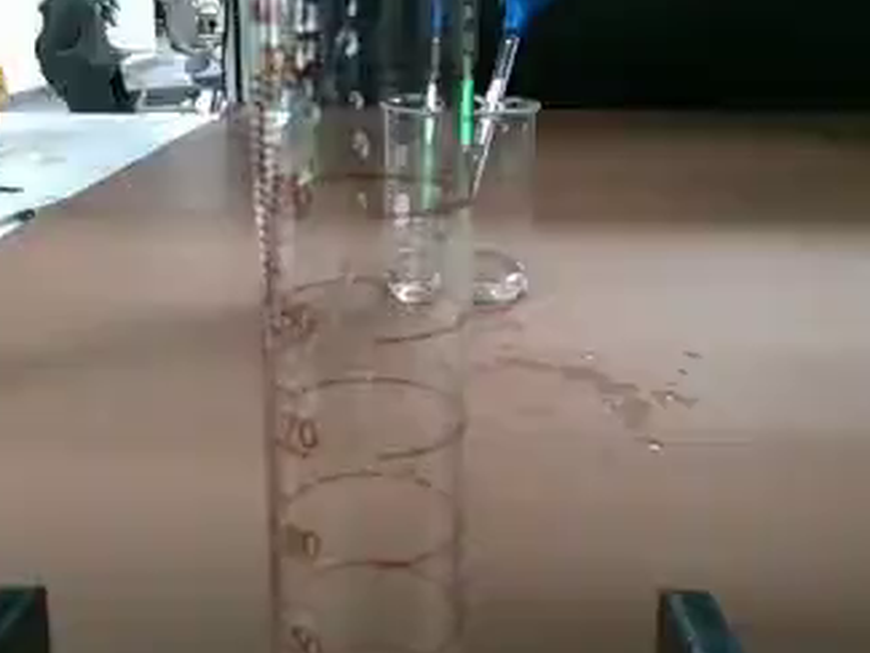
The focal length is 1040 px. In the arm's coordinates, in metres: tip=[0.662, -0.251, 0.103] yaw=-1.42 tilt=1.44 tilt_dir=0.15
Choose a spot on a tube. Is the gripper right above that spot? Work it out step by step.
Tube: at (368, 413)
Going straight down, the gripper lands at: (360, 624)
Offset right in the image ≈ 0.002 m
Offset up in the image ≈ -0.005 m, after correcting for the viewing angle (in raw pixels, the point is above the landing spot)
Image right, in the arm's axes = (cos(yaw), sin(yaw)) = (cos(-1.42), sin(-1.42)) = (0.150, -0.989)
Image up, in the arm's axes = (-sin(yaw), cos(yaw)) = (0.989, 0.150)
Move = offset right × image right + offset up × image up = 0.002 × (0.150, -0.989) + (-0.005) × (0.989, 0.150) = (-0.005, -0.003) m
New position = tip + move = (0.662, -0.251) + (-0.005, -0.003) = (0.657, -0.254) m
Length of the move = √((-0.005)² + (-0.003)²) = 0.006 m
Lined up (within 0.02 m)? 0.006 < 0.02, so yes
